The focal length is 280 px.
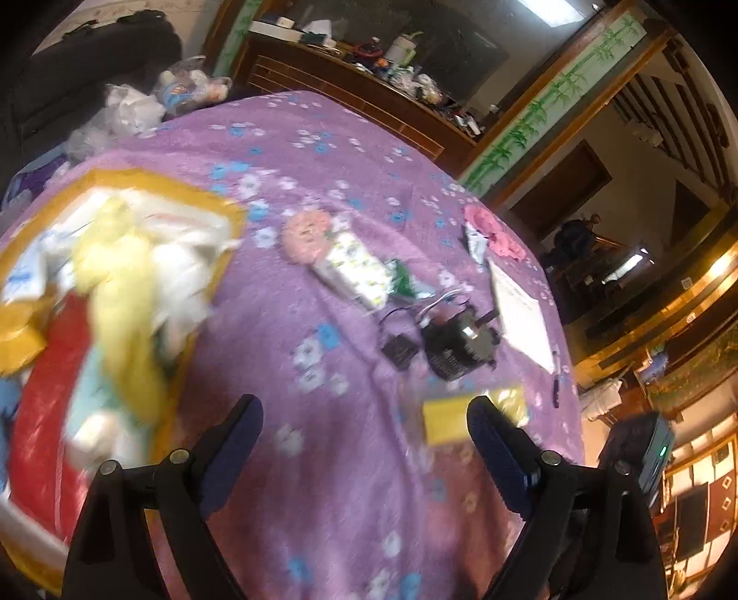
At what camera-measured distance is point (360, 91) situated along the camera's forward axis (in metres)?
0.905

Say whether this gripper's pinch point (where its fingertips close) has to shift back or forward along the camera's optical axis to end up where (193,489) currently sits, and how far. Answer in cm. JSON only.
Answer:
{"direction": "back", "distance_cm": 7.3}

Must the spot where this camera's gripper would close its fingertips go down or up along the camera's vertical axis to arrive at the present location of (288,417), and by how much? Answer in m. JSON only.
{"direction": "down", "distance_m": 0.034}

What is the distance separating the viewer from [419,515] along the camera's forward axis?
18.7cm

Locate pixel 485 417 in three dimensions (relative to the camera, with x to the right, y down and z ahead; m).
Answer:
(0.044, 0.035, 0.091)

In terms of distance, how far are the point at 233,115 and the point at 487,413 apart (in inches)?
20.11

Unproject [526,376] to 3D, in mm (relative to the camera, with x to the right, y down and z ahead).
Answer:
(254, 90, 384)

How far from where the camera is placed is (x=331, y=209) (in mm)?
304

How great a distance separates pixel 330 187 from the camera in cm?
36.7

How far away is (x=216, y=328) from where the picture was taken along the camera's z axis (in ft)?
0.630

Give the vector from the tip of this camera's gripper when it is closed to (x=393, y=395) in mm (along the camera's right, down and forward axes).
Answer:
(25, 31, 108)

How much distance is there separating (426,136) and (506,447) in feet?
4.224

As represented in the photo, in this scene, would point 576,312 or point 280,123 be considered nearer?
point 280,123

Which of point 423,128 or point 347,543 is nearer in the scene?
point 347,543

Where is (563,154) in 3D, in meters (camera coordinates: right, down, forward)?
(3.161, -2.600, 3.099)

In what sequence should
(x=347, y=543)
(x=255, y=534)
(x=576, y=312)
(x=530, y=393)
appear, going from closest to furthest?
1. (x=255, y=534)
2. (x=347, y=543)
3. (x=530, y=393)
4. (x=576, y=312)

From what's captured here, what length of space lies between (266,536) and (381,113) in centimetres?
132.0

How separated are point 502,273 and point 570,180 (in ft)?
15.284

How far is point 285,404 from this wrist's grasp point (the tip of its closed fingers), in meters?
0.087

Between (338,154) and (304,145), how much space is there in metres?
0.065

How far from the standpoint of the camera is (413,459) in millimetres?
218

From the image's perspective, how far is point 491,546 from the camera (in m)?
0.197

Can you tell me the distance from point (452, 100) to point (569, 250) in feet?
8.047

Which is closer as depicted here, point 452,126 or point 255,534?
point 255,534

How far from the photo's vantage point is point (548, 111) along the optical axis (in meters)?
0.857

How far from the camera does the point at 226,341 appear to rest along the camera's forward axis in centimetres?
19.2

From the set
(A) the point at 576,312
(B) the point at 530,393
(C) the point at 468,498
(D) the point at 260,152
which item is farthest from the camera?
(A) the point at 576,312
